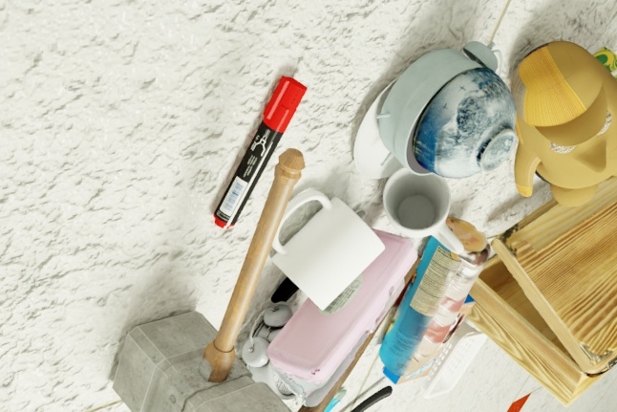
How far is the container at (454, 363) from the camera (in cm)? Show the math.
Edge pixels: (474, 329), (430, 398)
Actual span ≈ 12.9 cm
Span in the image = √((474 - 430)² + (398 - 329)²) = 82 px
Focal length ≈ 880 px
Depth = focal length · actual span / span in the image = 880 · 12.9 / 82 = 138.4 cm
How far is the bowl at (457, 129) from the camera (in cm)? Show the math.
Edge pixels: (463, 72), (463, 178)
Actual span ≈ 10.2 cm
Span in the image = 178 - 72 = 106 px
Depth = focal length · actual span / span in the image = 880 · 10.2 / 106 = 84.7 cm
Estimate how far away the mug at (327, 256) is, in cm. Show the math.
Edge pixels: (285, 208), (357, 279)
Actual span ≈ 10.1 cm
Span in the image = √((357 - 285)² + (279 - 208)²) = 101 px
Depth = focal length · actual span / span in the image = 880 · 10.1 / 101 = 88.0 cm
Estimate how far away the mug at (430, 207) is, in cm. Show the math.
Edge pixels: (388, 178), (466, 253)
Actual span ≈ 11.8 cm
Span in the image = √((466 - 388)² + (253 - 178)²) = 108 px
Depth = focal length · actual span / span in the image = 880 · 11.8 / 108 = 96.1 cm
